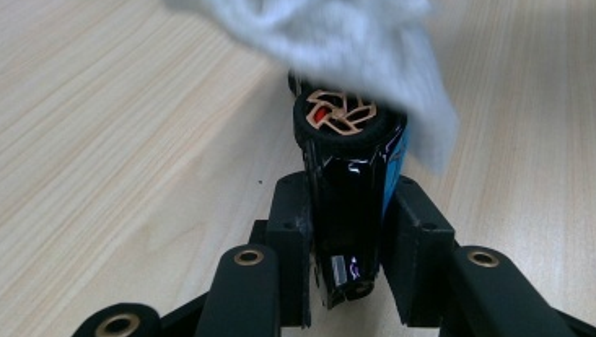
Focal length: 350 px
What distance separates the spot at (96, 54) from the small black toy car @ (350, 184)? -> 222 millimetres
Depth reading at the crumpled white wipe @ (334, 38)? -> 75 millimetres
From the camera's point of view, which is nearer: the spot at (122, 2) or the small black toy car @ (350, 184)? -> the small black toy car @ (350, 184)
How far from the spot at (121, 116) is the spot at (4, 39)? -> 144 millimetres
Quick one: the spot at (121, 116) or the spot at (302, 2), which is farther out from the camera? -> the spot at (121, 116)
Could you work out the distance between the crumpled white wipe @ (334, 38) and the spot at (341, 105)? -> 15 millimetres
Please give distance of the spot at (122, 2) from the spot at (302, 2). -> 253 millimetres
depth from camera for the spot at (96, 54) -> 232 millimetres
